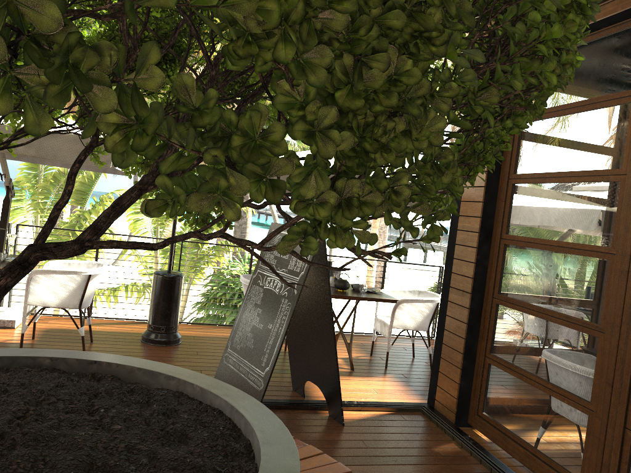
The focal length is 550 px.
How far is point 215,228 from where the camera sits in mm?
11068

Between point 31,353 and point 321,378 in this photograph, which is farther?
point 321,378

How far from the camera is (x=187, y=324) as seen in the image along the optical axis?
21.2ft

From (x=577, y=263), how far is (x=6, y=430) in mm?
3103

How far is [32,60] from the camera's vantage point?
11.6 inches

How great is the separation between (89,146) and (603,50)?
126 inches

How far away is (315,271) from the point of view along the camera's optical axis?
3.92 m

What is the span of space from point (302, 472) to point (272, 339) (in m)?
1.69

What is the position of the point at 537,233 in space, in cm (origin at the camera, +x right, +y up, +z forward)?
(152, -5, 373)

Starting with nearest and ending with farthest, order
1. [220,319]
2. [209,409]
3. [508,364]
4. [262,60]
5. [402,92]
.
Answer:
[262,60] < [402,92] < [209,409] < [508,364] < [220,319]

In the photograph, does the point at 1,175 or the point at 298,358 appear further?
the point at 298,358

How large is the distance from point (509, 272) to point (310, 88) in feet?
12.5

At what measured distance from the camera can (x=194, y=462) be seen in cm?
144

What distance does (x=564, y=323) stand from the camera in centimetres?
339

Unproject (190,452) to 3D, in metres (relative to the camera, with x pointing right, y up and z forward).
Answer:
(-0.35, -0.63, 1.51)

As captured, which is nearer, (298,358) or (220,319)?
(298,358)

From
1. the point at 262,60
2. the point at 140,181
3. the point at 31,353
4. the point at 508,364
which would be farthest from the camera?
the point at 508,364

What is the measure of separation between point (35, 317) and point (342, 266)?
4.93m

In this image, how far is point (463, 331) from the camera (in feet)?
13.8

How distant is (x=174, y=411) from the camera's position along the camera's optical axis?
1.81 metres

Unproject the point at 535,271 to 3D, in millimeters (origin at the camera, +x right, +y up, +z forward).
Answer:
(1494, -312, 3715)

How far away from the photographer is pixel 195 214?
2208 mm

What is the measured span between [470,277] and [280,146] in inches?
158
